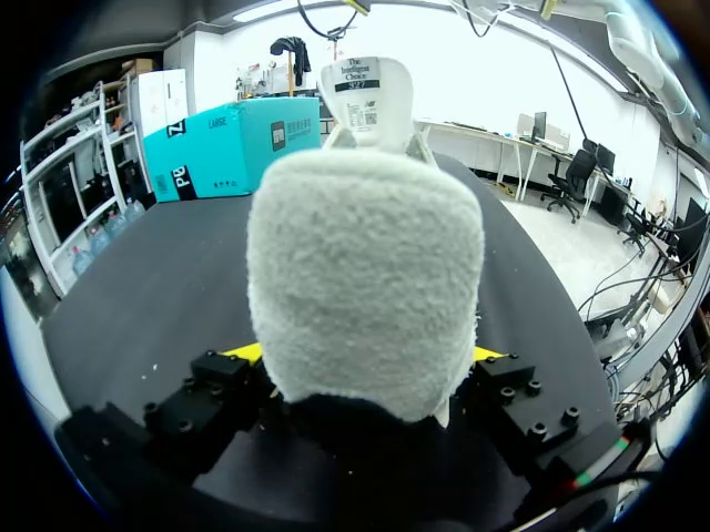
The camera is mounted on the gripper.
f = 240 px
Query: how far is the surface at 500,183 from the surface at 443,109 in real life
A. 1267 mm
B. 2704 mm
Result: A
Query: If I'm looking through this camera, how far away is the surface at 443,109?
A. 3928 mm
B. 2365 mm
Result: B
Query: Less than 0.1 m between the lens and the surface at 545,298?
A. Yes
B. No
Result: B
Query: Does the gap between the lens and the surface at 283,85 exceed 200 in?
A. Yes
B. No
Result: B
